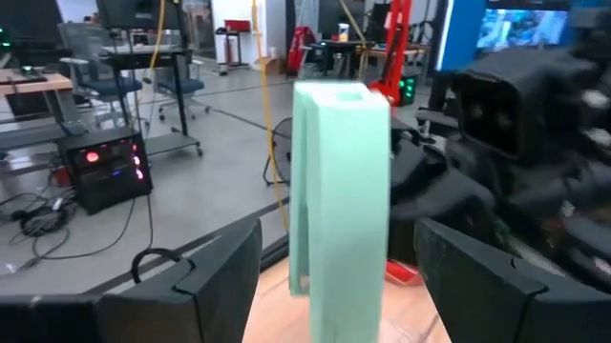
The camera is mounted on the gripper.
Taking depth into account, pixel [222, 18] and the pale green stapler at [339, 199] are 6.20 meters apart.
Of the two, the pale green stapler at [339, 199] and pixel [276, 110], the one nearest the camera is the pale green stapler at [339, 199].
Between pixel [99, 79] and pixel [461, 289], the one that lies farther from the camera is pixel [99, 79].
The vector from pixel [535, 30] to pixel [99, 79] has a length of 3.48 meters.
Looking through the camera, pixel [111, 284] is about 1.61 meters away.
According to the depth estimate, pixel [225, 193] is 2.52 meters from the camera.
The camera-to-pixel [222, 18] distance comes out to 5.45 meters.
